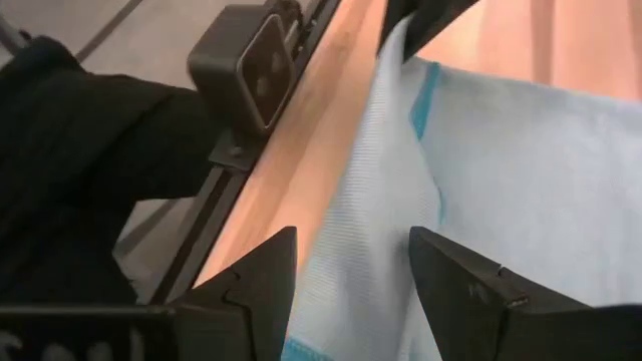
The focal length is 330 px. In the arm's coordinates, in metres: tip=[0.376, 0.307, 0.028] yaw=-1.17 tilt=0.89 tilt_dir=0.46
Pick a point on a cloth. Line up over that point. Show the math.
Cloth: at (494, 160)
Where the gripper would land: (352, 250)
Gap right in the image ≈ 0.074 m
Gap up in the image ≈ 0.053 m
Image right, in the arm's axes = (cos(yaw), sin(yaw)) = (cos(-1.17), sin(-1.17)) = (0.390, -0.921)
Image up, in the arm's axes = (-sin(yaw), cos(yaw)) = (0.921, 0.390)
Move = gap right × image right + gap up × image up = 0.074 × (0.390, -0.921) + 0.053 × (0.921, 0.390) = (0.078, -0.047) m
Target = tip + move = (0.376, 0.307) + (0.078, -0.047) = (0.454, 0.260) m
Length of the move = √(0.078² + (-0.047)²) = 0.091 m
Lined up already (within 0.02 m)? 0.091 ≥ 0.02, so no
